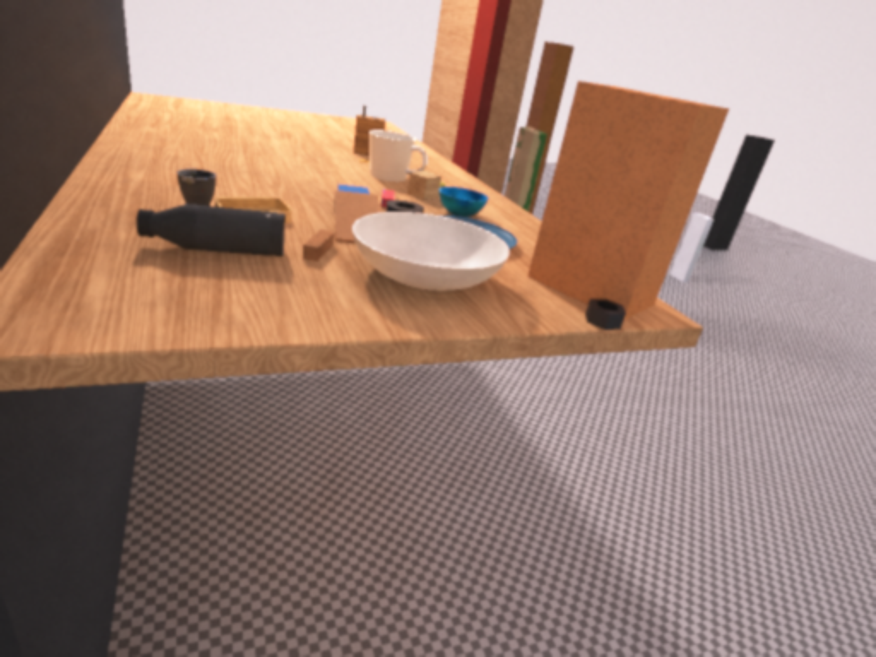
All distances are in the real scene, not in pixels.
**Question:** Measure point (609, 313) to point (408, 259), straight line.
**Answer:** 0.25 meters

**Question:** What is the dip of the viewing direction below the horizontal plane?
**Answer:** 27 deg

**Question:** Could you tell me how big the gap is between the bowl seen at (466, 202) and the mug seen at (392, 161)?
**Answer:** 0.12 meters

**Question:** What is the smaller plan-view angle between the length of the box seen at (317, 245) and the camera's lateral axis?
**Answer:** 83 deg

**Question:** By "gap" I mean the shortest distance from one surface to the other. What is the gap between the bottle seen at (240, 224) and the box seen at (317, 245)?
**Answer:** 0.02 meters

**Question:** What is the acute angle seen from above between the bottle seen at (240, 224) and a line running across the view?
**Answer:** 11 deg

